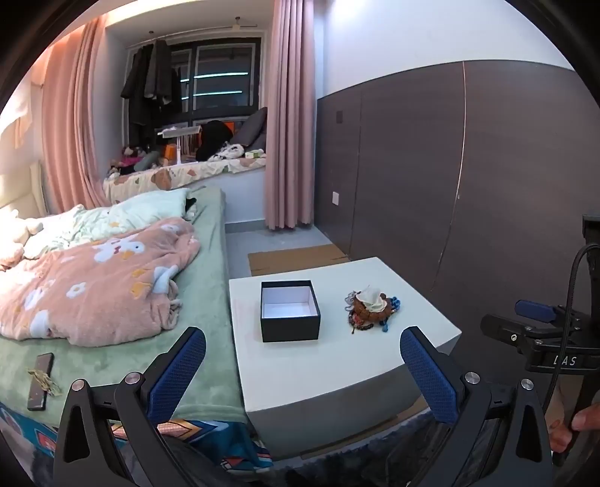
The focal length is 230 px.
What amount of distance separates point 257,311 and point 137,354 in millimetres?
276

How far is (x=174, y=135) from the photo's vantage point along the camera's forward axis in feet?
5.046

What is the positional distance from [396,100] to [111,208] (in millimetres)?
1552

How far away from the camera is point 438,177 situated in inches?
30.31

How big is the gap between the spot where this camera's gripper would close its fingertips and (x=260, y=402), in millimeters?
247

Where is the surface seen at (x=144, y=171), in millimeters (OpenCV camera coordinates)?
(-1397, -794, 1598)

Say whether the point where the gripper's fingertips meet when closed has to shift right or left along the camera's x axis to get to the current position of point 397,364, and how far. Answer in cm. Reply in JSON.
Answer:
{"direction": "right", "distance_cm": 16.8}

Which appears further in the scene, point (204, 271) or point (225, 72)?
point (225, 72)

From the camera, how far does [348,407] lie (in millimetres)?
365

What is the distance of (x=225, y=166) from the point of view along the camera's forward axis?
1.739 m

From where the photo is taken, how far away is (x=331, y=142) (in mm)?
1596

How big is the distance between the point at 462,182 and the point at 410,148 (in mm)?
329

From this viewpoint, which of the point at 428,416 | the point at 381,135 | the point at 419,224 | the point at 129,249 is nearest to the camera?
the point at 129,249

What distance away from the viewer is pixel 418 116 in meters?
0.773

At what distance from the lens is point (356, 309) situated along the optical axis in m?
0.456

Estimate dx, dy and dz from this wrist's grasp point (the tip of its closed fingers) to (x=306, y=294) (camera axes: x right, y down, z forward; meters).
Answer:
(0.010, 0.039, 0.371)

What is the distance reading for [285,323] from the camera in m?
0.388

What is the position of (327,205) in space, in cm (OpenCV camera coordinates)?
(21.3, -45.0, 186.3)

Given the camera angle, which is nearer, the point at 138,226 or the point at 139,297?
the point at 139,297

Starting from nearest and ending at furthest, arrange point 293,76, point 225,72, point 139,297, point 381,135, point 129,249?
1. point 139,297
2. point 129,249
3. point 381,135
4. point 293,76
5. point 225,72

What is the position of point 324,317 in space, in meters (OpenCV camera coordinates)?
(0.049, 0.119, 0.474)

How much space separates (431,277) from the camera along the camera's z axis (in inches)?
35.35

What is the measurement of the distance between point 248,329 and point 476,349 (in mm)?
836

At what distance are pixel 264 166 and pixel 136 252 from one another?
1.537m

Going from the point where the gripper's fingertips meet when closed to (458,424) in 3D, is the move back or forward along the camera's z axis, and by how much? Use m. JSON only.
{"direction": "back", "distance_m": 0.087}

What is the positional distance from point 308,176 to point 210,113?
1.579 metres

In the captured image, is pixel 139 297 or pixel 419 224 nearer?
pixel 139 297
